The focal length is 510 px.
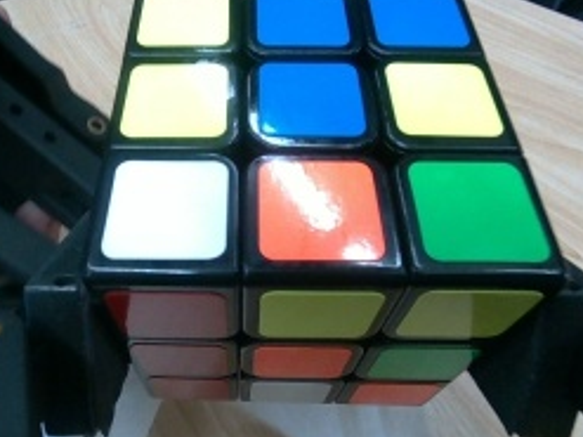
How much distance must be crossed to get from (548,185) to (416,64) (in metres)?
0.208

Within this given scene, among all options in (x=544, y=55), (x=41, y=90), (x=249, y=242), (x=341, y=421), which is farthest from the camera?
(x=544, y=55)

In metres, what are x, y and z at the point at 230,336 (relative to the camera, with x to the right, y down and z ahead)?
(-0.008, 0.015, 0.065)

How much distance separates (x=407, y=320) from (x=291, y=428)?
0.398 feet

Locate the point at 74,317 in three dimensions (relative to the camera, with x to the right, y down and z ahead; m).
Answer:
(-0.025, 0.011, 0.057)

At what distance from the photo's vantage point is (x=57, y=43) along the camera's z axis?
33.6 centimetres

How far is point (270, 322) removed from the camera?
6.1 cm

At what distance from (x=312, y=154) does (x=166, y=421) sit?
13.7cm

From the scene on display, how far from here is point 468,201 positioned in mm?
59

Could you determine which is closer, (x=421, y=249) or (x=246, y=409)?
(x=421, y=249)

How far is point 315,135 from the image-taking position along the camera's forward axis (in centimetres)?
6.3

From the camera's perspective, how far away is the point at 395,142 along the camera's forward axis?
0.063m

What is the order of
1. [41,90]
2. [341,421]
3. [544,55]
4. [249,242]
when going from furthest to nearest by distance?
1. [544,55]
2. [341,421]
3. [41,90]
4. [249,242]

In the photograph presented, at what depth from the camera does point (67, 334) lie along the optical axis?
0.058 metres

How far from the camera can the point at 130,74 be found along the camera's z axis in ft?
0.219

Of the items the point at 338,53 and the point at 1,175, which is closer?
the point at 338,53

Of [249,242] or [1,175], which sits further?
[1,175]

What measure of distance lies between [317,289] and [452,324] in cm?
1.9

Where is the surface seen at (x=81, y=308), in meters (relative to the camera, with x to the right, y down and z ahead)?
(-0.024, 0.010, 0.057)

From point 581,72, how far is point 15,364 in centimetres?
35.1

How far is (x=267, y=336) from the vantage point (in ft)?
0.213

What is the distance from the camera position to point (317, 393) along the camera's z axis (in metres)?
0.089

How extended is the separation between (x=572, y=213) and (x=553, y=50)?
14.9 cm
